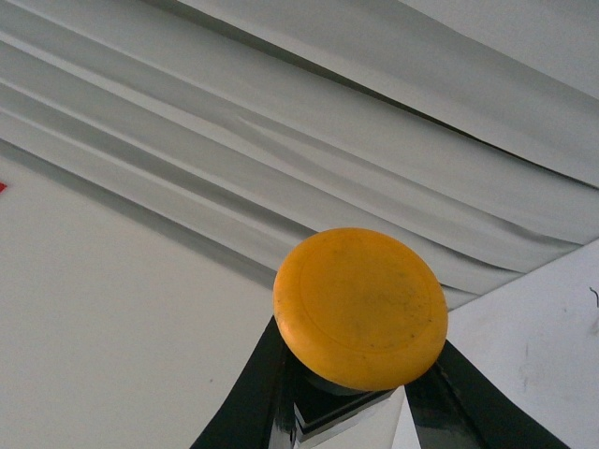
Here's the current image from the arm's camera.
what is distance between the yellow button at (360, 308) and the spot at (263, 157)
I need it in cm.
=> 52.0 centimetres
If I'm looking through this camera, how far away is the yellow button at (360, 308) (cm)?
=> 7.2 centimetres
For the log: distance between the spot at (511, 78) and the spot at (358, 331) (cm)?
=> 37.8 centimetres
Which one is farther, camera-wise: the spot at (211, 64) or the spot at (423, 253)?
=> The spot at (423, 253)
